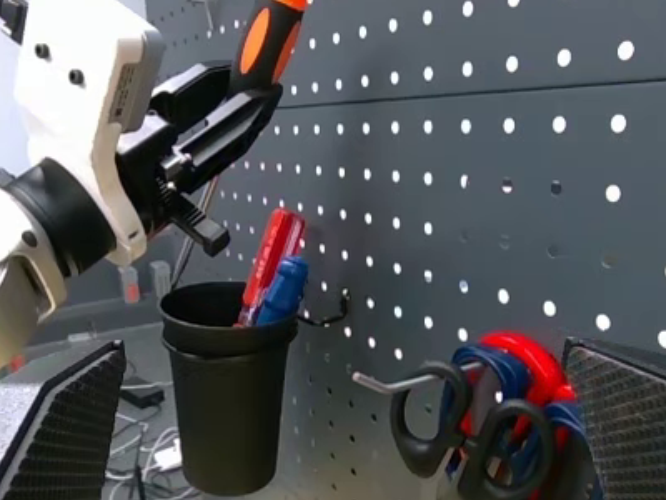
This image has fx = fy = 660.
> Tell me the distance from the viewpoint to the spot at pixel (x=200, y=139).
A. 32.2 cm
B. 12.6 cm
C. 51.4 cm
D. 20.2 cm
A. 32.2 cm
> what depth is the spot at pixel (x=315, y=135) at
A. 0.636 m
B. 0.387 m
B. 0.387 m
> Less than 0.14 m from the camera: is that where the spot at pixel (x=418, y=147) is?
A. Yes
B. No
B. No
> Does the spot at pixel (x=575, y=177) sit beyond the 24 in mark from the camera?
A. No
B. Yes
A. No
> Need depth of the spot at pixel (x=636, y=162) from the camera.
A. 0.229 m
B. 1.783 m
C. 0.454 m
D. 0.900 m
A. 0.229 m
